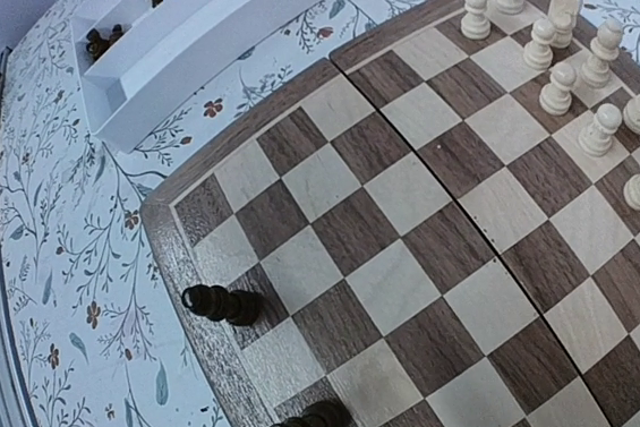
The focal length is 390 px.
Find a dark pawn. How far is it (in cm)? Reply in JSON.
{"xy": [212, 302], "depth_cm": 14.0}
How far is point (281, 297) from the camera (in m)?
0.171
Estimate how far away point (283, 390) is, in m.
0.162
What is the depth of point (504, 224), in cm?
15.6
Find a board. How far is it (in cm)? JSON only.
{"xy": [391, 229], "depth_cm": 16.6}
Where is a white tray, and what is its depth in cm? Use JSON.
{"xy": [170, 39], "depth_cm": 27.0}
